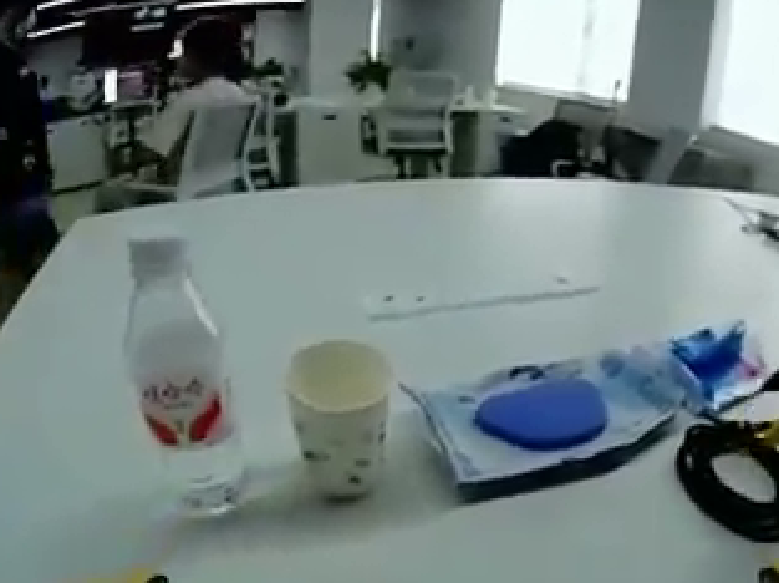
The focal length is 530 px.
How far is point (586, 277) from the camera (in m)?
0.68
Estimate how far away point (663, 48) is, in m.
2.59
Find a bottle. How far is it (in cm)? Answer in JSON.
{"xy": [172, 337], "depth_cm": 23.5}
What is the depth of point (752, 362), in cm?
49.3
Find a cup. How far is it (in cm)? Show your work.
Position in the image: (337, 382)
Endpoints: (339, 342), (339, 499)
Span in the image = 499 - 342 = 157 px
True span ≈ 9.9 cm
Depth = focal length × true span / span in the image = 530 × 9.9 / 157 = 33.4 cm
